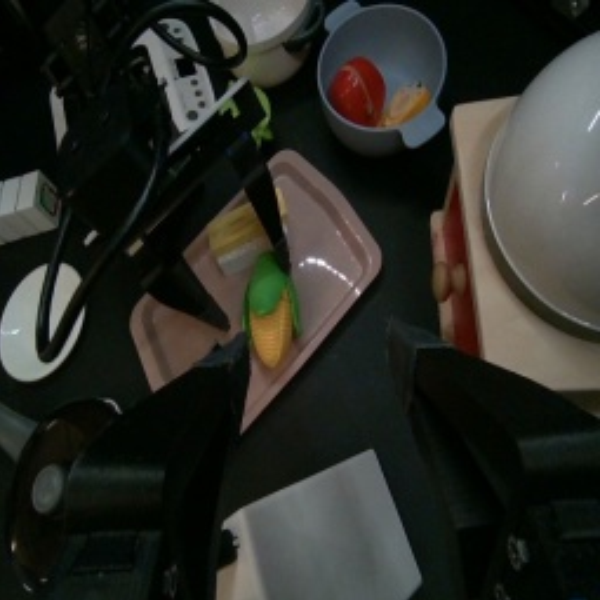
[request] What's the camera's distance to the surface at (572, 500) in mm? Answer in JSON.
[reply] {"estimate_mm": 72}
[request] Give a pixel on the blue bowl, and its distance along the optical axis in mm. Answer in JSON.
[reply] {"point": [396, 60], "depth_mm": 379}
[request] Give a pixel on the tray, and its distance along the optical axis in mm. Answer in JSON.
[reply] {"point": [325, 236], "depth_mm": 367}
